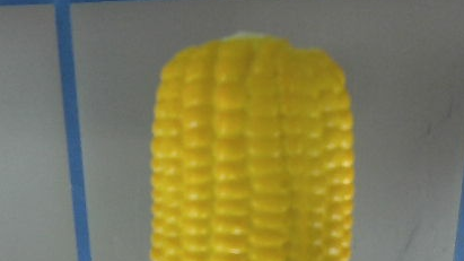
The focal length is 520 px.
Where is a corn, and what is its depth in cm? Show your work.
Pixel: (252, 162)
Endpoints: (151, 253), (349, 253)
Span in the image = 349 - 151 = 198 px
Physical span ~ 4.8 cm
Distance = focal length * physical span / span in the image = 520 * 4.8 / 198 = 12.6 cm
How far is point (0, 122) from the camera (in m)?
0.337
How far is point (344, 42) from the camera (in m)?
0.288
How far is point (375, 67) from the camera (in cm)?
28.9
